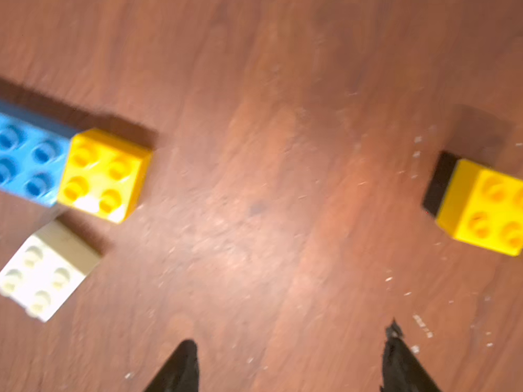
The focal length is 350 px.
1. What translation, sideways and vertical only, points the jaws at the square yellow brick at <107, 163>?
Roughly 0.089 m to the left and 0.016 m up.
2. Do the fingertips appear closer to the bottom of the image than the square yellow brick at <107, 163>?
Yes.
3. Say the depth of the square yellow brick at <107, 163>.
Estimated at 0.161 m.
